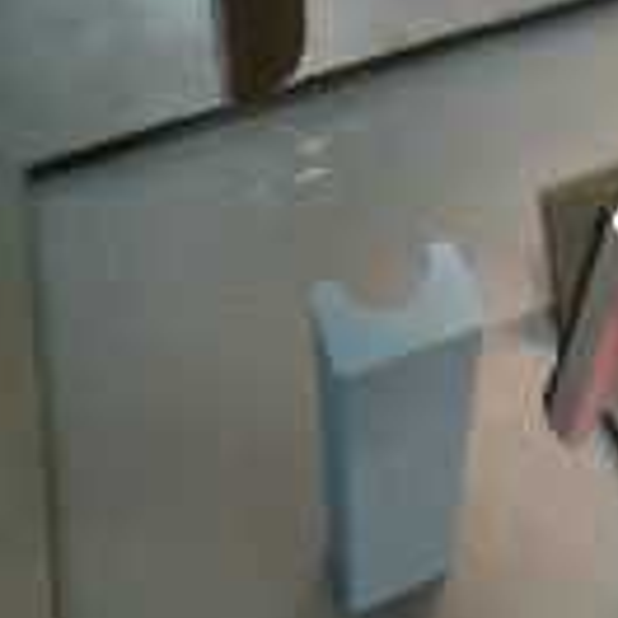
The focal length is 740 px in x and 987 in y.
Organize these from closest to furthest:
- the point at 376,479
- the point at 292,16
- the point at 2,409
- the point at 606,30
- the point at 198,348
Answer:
1. the point at 292,16
2. the point at 376,479
3. the point at 2,409
4. the point at 198,348
5. the point at 606,30

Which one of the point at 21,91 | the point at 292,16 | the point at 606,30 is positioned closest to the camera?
the point at 292,16

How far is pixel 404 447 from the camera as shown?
195 mm

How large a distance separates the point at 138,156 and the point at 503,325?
0.188 meters

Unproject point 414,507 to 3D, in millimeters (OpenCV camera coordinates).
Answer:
(32, 45, 216)

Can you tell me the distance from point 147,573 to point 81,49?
0.196m

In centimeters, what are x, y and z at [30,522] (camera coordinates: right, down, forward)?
(-9.6, 5.5, 25.6)

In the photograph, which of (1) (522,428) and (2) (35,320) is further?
(2) (35,320)

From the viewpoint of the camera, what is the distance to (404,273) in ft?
1.051

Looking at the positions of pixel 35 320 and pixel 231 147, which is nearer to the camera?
pixel 35 320

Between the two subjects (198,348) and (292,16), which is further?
(198,348)

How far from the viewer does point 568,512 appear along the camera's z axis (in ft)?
0.846

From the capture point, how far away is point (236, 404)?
0.291 metres

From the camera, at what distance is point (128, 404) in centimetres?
29.5

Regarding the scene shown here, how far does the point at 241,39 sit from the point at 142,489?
176 millimetres

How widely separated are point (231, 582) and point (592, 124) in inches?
9.63

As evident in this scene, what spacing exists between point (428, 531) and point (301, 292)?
11.5 centimetres

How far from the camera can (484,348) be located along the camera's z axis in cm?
29.7

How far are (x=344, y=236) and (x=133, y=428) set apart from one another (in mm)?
113

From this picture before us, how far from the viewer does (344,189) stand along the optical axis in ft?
1.146

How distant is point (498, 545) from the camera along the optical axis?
254mm

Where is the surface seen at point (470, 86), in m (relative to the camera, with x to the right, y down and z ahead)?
(0.085, -0.087, 0.382)

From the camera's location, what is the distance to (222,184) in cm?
35.5
